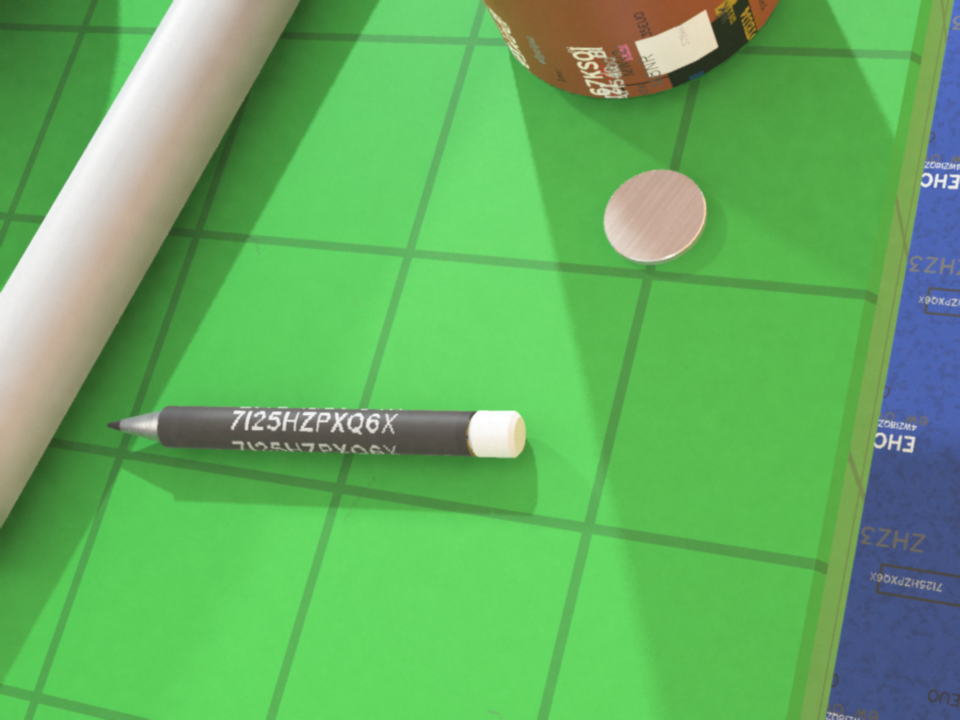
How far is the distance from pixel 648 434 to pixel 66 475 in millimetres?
130

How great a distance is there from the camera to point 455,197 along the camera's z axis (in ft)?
1.111

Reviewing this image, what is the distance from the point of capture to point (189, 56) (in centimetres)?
34.8

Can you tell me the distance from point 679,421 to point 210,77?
0.132m

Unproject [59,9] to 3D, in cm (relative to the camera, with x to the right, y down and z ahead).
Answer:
(-10.8, -9.0, 40.2)

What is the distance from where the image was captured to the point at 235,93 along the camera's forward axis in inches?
13.95

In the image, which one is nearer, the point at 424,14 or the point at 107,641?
the point at 107,641

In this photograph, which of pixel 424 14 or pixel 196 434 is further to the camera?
pixel 424 14

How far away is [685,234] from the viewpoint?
314 millimetres

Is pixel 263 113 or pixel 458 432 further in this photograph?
pixel 263 113

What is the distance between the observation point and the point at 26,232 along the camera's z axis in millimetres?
375

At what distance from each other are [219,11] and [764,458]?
0.158 m

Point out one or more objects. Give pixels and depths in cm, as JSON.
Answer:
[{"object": "pen", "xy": [333, 430], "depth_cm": 31.5}]

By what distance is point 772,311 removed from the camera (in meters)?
0.304

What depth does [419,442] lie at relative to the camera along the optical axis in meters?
0.309

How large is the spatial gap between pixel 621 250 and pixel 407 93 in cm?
6.9

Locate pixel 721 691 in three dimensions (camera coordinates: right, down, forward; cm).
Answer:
(4.3, 5.9, 27.7)

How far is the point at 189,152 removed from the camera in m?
0.348
